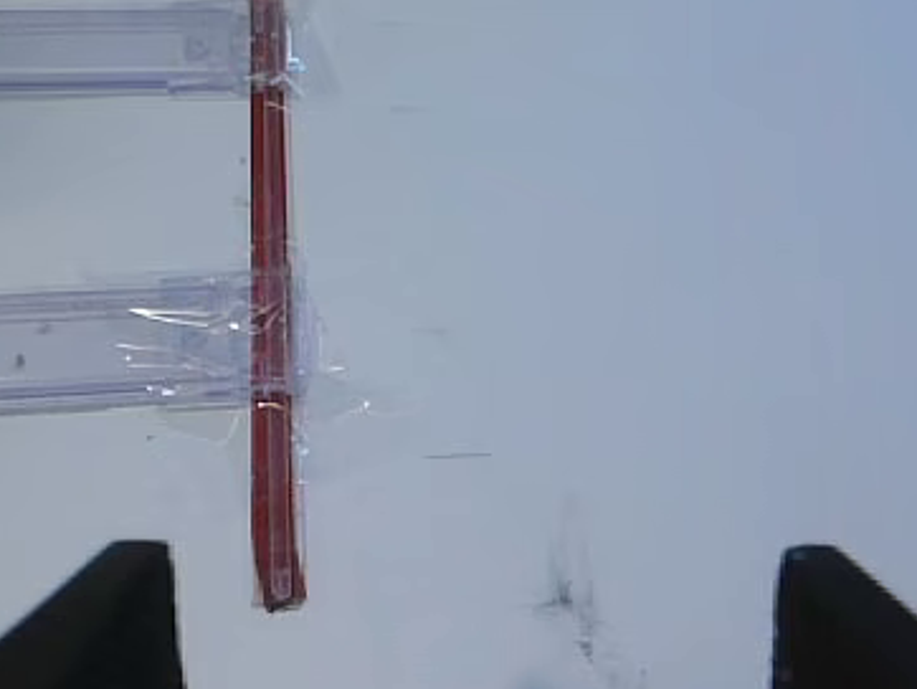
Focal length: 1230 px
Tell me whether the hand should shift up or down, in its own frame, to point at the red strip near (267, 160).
down
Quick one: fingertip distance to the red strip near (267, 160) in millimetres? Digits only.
276
